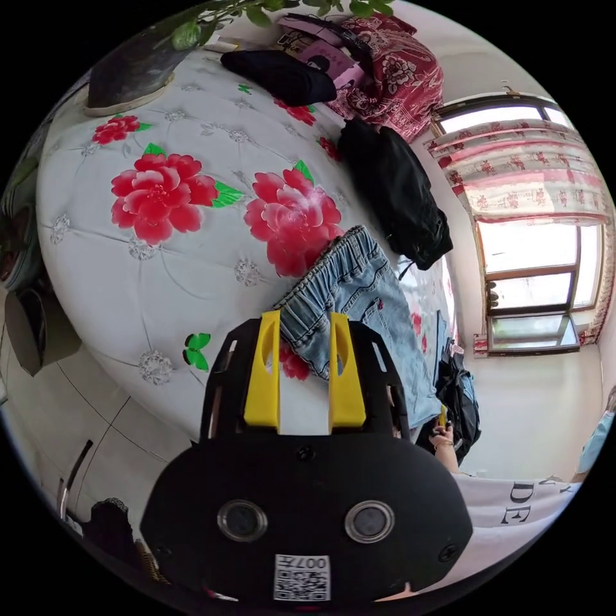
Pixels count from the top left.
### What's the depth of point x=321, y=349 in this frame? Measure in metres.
0.229

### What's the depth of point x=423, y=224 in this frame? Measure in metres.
0.397

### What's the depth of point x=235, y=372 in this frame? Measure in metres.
0.077

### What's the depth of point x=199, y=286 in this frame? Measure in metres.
0.173

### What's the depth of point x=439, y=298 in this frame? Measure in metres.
1.045

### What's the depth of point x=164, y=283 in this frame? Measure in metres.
0.146

